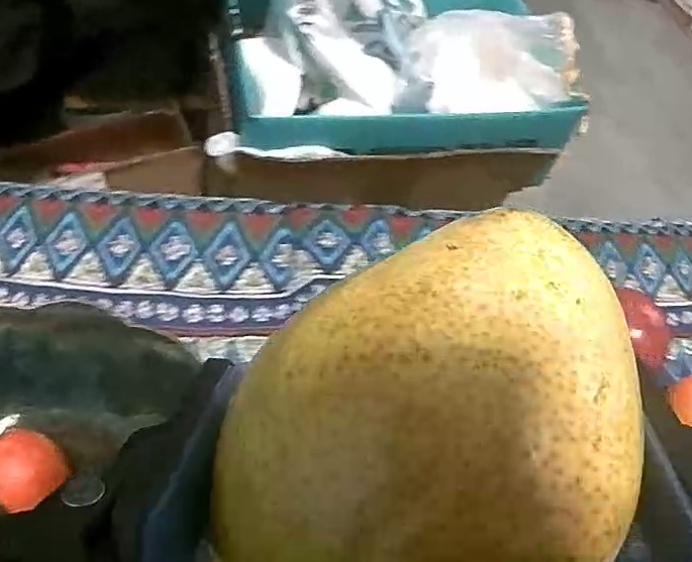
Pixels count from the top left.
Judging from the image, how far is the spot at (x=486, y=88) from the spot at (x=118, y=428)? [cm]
46.7 centimeters.
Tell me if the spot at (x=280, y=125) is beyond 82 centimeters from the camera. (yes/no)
No.
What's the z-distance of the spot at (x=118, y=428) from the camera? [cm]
31.9 centimeters.
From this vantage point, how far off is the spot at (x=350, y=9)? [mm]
537 millimeters.
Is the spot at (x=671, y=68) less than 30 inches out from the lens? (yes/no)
No.
